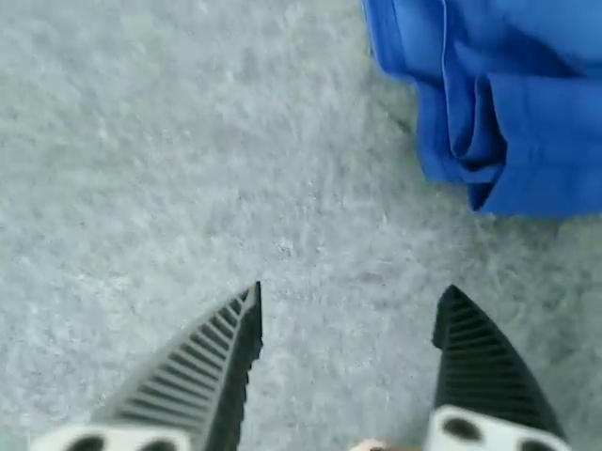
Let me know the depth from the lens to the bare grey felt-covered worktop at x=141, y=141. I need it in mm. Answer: 227
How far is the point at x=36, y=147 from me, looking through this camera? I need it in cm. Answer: 22.8
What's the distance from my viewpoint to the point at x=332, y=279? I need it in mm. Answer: 241
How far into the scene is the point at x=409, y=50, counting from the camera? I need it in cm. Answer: 21.2
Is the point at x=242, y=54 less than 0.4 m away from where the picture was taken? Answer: yes
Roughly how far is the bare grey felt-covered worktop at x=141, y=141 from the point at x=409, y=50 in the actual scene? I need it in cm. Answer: 14.5
